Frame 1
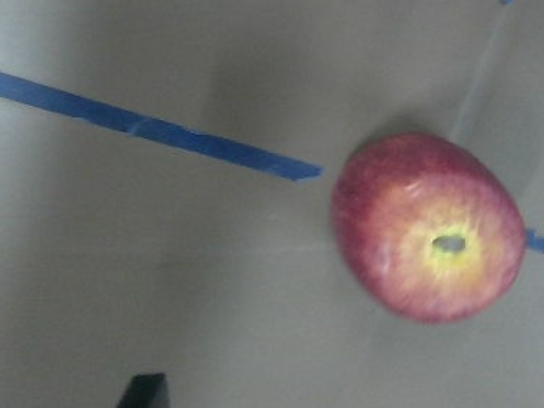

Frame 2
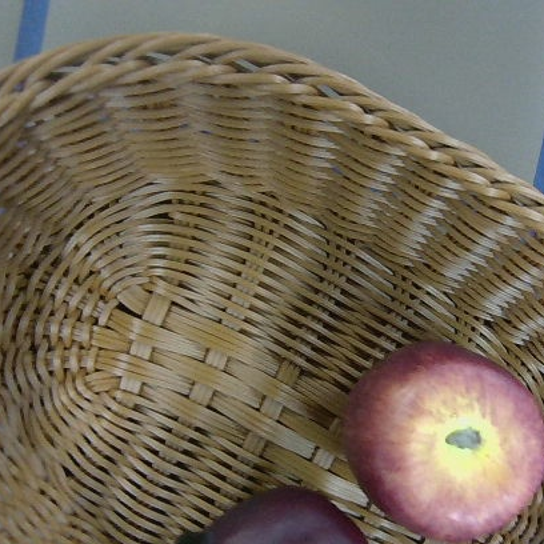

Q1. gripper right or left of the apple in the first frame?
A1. left

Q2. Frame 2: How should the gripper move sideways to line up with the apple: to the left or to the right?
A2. right

